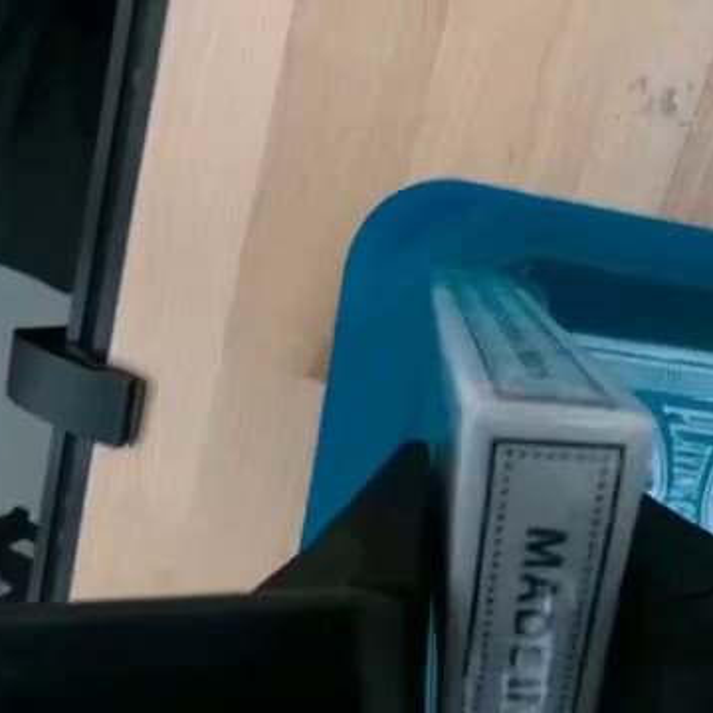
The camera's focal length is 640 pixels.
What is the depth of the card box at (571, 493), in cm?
6.8
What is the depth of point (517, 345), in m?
0.09
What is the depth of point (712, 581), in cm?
6.1
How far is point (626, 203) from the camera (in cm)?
15.4
